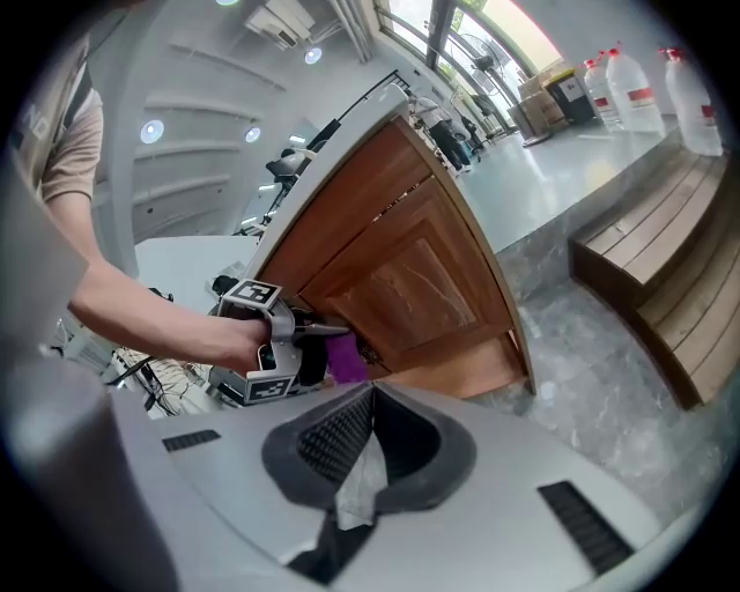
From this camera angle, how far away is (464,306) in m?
0.269

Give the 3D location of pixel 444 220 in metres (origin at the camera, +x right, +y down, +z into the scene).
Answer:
(0.087, -0.096, 0.196)

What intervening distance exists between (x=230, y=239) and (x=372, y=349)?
536.3 cm

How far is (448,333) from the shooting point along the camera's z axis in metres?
0.310

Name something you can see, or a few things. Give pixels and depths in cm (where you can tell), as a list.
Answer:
- cloth (342, 357): 27.2 cm
- cabinet (406, 266): 24.8 cm
- low wooden bench (658, 266)

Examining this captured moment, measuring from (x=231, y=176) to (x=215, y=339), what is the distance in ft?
26.196

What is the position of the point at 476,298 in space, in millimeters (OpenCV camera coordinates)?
(163, 1, 252)

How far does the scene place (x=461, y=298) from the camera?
0.261m

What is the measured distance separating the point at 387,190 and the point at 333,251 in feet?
0.371

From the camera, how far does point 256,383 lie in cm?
14.8

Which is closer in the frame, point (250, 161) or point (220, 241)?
point (220, 241)

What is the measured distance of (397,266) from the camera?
250 millimetres

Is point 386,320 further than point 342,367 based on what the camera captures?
Yes

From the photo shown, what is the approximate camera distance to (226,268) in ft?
10.737

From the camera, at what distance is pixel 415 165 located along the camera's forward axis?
0.543 ft

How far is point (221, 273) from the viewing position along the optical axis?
10.302 feet

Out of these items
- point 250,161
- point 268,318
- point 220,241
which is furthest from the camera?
point 250,161

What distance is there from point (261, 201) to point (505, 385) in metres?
7.946
